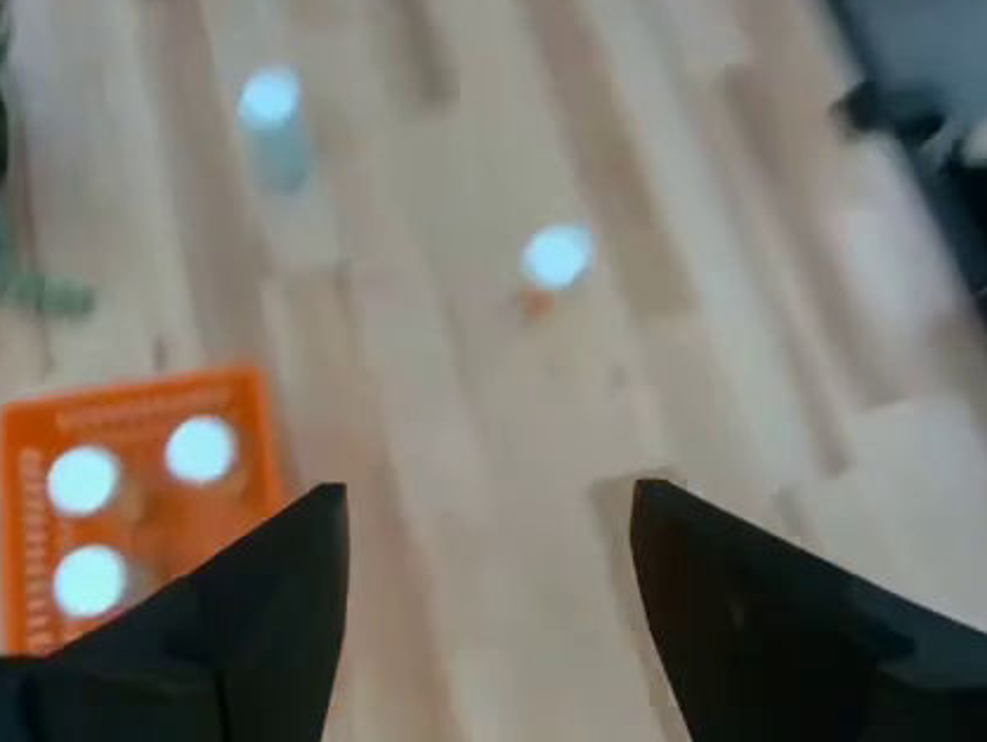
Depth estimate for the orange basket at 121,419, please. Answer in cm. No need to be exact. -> 32cm
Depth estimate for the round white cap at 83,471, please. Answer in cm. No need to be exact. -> 30cm
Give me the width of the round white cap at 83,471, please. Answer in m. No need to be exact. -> 0.03m
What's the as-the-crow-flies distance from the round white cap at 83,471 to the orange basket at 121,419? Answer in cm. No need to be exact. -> 3cm
